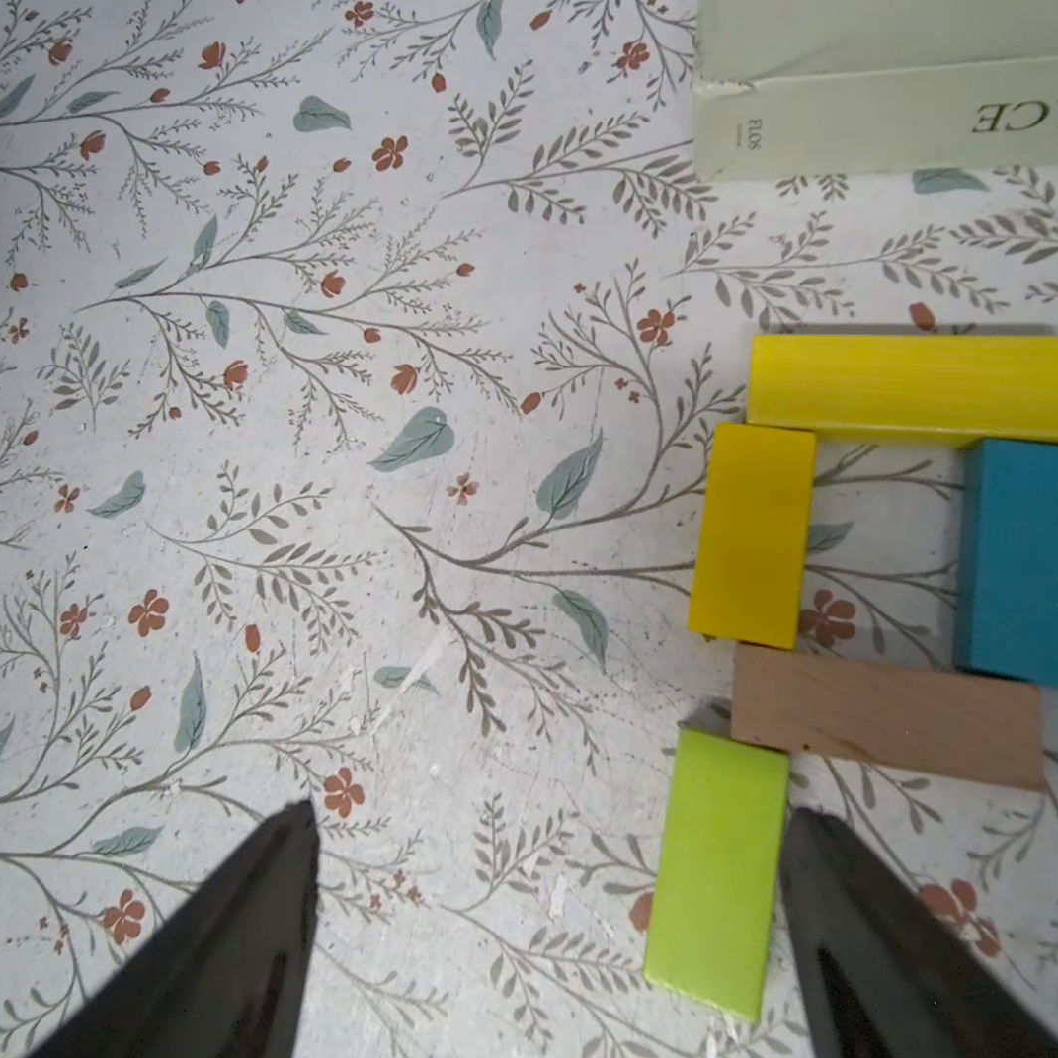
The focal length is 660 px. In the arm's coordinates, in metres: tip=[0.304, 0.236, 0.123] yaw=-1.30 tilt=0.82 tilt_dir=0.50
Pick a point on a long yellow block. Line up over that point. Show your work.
Long yellow block: at (914, 389)
Going straight down, the gripper lands at: (649, 782)
Offset right in the picture ≈ 0.085 m
Offset up in the picture ≈ 0.103 m
Picture right, in the arm's axes = (cos(yaw), sin(yaw)) = (cos(-1.30), sin(-1.30)) = (0.267, -0.964)
Picture up, in the arm's axes = (-sin(yaw), cos(yaw)) = (0.964, 0.267)
Move = offset right × picture right + offset up × picture up = 0.085 × (0.267, -0.964) + 0.103 × (0.964, 0.267) = (0.122, -0.054) m
Target = tip + move = (0.304, 0.236) + (0.122, -0.054) = (0.426, 0.182) m
Length of the move = √(0.122² + (-0.054)²) = 0.133 m
Already lined up (within 0.02 m)? 0.133 ≥ 0.02, so no
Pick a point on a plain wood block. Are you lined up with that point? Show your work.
Plain wood block: at (886, 727)
Going straight down, the gripper lands at: (649, 782)
Offset right in the picture ≈ 0.065 m
Offset up in the picture ≈ 0.015 m
Picture right, in the arm's axes = (cos(yaw), sin(yaw)) = (cos(-1.30), sin(-1.30)) = (0.267, -0.964)
Picture up, in the arm's axes = (-sin(yaw), cos(yaw)) = (0.964, 0.267)
Move = offset right × picture right + offset up × picture up = 0.065 × (0.267, -0.964) + 0.015 × (0.964, 0.267) = (0.032, -0.059) m
Target = tip + move = (0.304, 0.236) + (0.032, -0.059) = (0.336, 0.177) m
Length of the move = √(0.032² + (-0.059)²) = 0.067 m
Lined up (within 0.02 m)? 0.067 ≥ 0.02, so no
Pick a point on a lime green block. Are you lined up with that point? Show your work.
Lime green block: at (717, 875)
Going straight down, the gripper lands at: (649, 782)
Offset right in the picture ≈ 0.019 m
Offset up in the picture ≈ -0.020 m
Picture right, in the arm's axes = (cos(yaw), sin(yaw)) = (cos(-1.30), sin(-1.30)) = (0.267, -0.964)
Picture up, in the arm's axes = (-sin(yaw), cos(yaw)) = (0.964, 0.267)
Move = offset right × picture right + offset up × picture up = 0.019 × (0.267, -0.964) + (-0.020) × (0.964, 0.267) = (-0.014, -0.024) m
Target = tip + move = (0.304, 0.236) + (-0.014, -0.024) = (0.290, 0.212) m
Length of the move = √((-0.014)² + (-0.024)²) = 0.028 m
Lined up (within 0.02 m)? 0.028 ≥ 0.02, so no
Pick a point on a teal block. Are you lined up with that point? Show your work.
Teal block: at (1030, 562)
Going straight down, the gripper lands at: (649, 782)
Offset right in the picture ≈ 0.106 m
Offset up in the picture ≈ 0.055 m
Picture right, in the arm's axes = (cos(yaw), sin(yaw)) = (cos(-1.30), sin(-1.30)) = (0.267, -0.964)
Picture up, in the arm's axes = (-sin(yaw), cos(yaw)) = (0.964, 0.267)
Move = offset right × picture right + offset up × picture up = 0.106 × (0.267, -0.964) + 0.055 × (0.964, 0.267) = (0.081, -0.087) m
Target = tip + move = (0.304, 0.236) + (0.081, -0.087) = (0.385, 0.149) m
Length of the move = √(0.081² + (-0.087)²) = 0.119 m
Lined up (within 0.02 m)? 0.119 ≥ 0.02, so no
